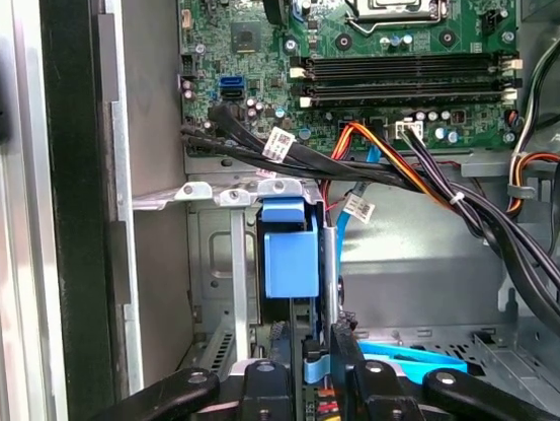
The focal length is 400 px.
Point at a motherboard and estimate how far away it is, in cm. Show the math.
Position in the image: (314, 32)
Opposite edges: (180, 43), (515, 43)
Size in pixels = 515 − 180 = 335 px
Physical size ≈ 24.3 cm
Depth = focal length × physical size / size in pixels = 400 × 24.3 / 335 = 29.0 cm
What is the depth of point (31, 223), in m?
0.32
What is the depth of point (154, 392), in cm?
9.8
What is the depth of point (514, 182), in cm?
27.4
